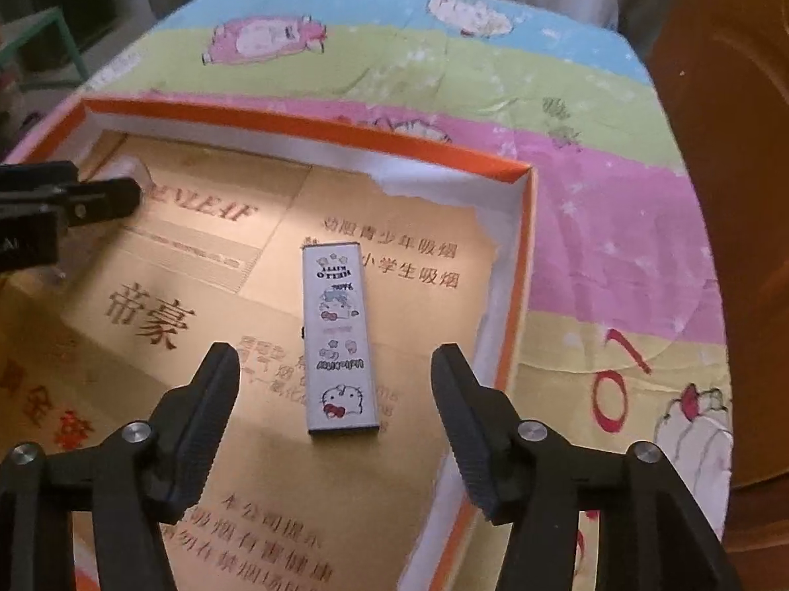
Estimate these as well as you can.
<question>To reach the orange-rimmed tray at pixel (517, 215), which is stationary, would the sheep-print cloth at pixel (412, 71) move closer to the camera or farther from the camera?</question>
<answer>closer</answer>
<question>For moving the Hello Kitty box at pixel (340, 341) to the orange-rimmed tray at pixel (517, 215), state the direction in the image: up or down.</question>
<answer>up</answer>
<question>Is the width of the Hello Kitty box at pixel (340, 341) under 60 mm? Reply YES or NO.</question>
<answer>YES</answer>
